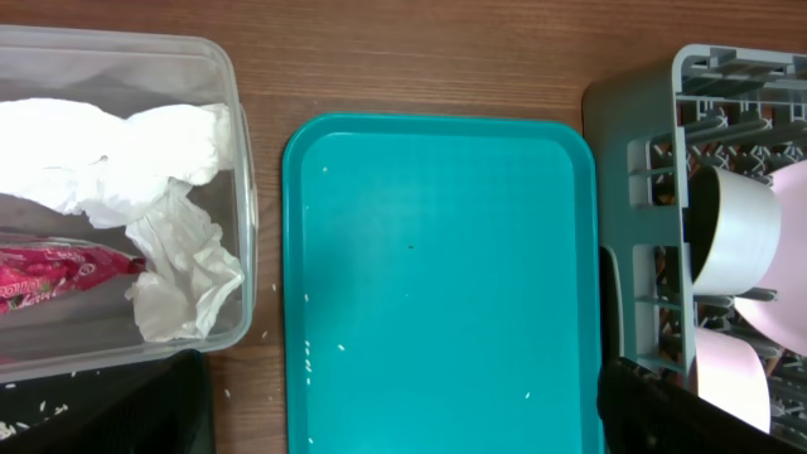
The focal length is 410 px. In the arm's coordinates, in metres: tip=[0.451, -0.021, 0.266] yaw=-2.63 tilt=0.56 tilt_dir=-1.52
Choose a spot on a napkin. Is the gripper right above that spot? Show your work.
Napkin: at (164, 189)
Going straight down, the gripper lands at: (319, 279)
Error right in the image ≈ -0.115 m
Error up in the image ≈ 0.069 m
Image right, in the arm's axes = (cos(yaw), sin(yaw)) = (cos(-2.63), sin(-2.63)) = (-0.872, -0.490)
Image up, in the arm's axes = (-sin(yaw), cos(yaw)) = (0.490, -0.872)
Move = error right × image right + error up × image up = -0.115 × (-0.872, -0.490) + 0.069 × (0.490, -0.872) = (0.134, -0.004) m
Target = tip + move = (0.451, -0.021) + (0.134, -0.004) = (0.585, -0.025) m
Distance to move = √(0.134² + (-0.004)²) = 0.134 m
Lined up (within 0.02 m)? 0.134 ≥ 0.02, so no
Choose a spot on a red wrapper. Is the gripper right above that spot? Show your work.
Red wrapper: at (63, 274)
Going straight down, the gripper lands at: (319, 279)
Error right in the image ≈ -0.157 m
Error up in the image ≈ 0.012 m
Image right, in the arm's axes = (cos(yaw), sin(yaw)) = (cos(-2.63), sin(-2.63)) = (-0.872, -0.490)
Image up, in the arm's axes = (-sin(yaw), cos(yaw)) = (0.490, -0.872)
Move = error right × image right + error up × image up = -0.157 × (-0.872, -0.490) + 0.012 × (0.490, -0.872) = (0.143, 0.066) m
Target = tip + move = (0.451, -0.021) + (0.143, 0.066) = (0.594, 0.045) m
Distance to move = √(0.143² + 0.066²) = 0.157 m
Lined up (within 0.02 m)? 0.157 ≥ 0.02, so no
